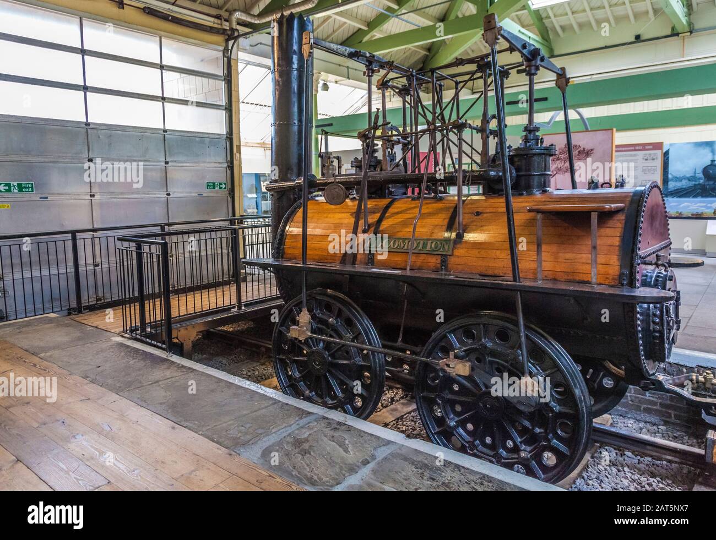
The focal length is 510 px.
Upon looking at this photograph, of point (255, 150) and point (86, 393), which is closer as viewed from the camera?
point (86, 393)

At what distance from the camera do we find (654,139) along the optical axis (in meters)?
14.8

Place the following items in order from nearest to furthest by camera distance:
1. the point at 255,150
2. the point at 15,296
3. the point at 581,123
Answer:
the point at 15,296 < the point at 581,123 < the point at 255,150

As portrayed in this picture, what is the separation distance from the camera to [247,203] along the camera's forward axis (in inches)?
754

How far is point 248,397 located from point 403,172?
2273 millimetres

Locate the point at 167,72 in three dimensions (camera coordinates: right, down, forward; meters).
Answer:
(-3.39, -3.52, 9.04)

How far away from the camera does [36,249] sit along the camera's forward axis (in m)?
7.37

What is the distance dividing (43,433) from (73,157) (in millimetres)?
5682

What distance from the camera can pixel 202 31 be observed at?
9.39 meters

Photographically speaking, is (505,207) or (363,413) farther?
(363,413)

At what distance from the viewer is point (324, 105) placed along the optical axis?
1984 centimetres

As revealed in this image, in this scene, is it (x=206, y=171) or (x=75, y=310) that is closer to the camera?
(x=75, y=310)

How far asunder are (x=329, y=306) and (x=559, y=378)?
6.34 feet

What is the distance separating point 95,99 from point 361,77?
8.91 meters

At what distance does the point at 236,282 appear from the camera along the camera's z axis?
23.0 ft

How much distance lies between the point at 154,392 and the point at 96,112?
19.2ft

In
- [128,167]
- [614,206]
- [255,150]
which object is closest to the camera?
[614,206]

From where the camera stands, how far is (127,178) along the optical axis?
8.43 metres

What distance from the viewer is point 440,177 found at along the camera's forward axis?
151 inches

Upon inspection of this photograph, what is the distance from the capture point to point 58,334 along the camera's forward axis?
5.67 meters

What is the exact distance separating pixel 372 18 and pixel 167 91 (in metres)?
6.07

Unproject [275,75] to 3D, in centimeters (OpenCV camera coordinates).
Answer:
(-80, -189, 491)

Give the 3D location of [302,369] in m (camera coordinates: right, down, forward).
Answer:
(-0.49, 0.88, 4.49)
